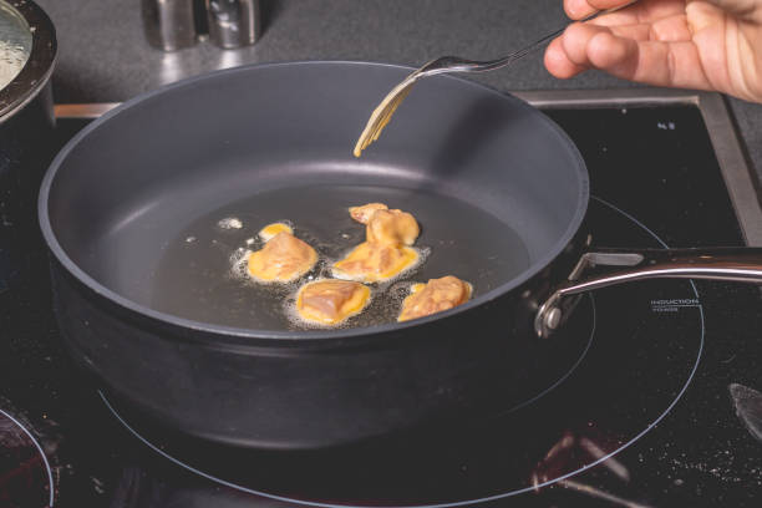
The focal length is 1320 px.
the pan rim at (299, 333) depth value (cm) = 64.0
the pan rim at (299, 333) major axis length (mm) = 280
